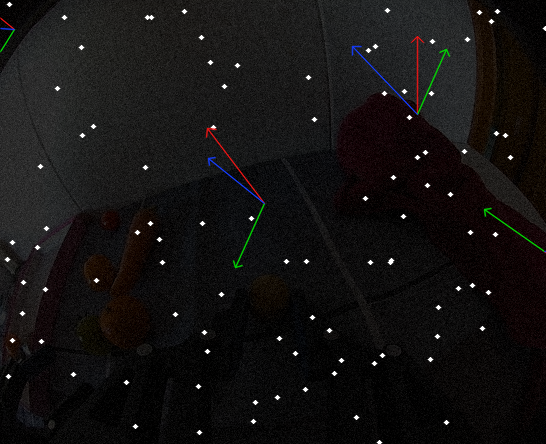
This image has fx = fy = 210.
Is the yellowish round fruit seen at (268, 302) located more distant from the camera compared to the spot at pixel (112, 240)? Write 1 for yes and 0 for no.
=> 0
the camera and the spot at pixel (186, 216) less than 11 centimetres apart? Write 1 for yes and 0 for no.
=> 0
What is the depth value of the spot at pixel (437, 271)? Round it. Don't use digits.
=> Twelve centimetres
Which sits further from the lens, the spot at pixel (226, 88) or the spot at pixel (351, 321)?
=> The spot at pixel (226, 88)
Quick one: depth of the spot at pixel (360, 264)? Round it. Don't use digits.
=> Fourteen centimetres
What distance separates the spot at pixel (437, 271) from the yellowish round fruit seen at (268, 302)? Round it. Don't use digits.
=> Thirteen centimetres
